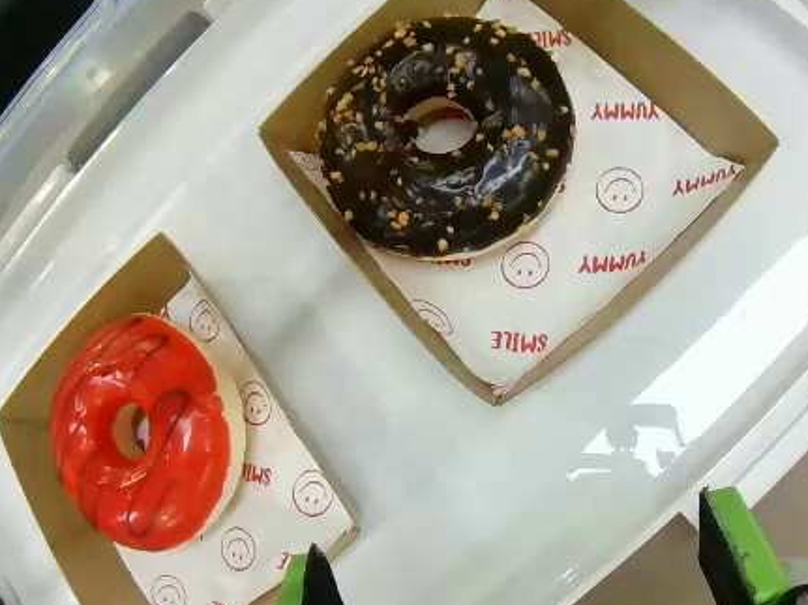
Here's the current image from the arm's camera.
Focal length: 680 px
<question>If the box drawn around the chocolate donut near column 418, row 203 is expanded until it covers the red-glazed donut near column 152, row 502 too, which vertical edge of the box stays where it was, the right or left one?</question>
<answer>right</answer>
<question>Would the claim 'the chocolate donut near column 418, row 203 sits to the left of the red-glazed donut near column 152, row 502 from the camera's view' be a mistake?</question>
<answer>yes</answer>
